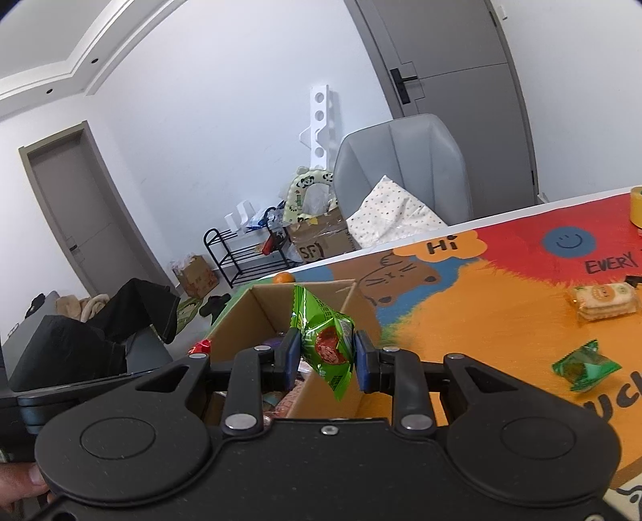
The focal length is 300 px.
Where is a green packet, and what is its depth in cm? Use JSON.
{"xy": [326, 330], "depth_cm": 13.1}
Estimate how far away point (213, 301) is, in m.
2.231
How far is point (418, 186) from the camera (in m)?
1.008
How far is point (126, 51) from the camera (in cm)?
159.1
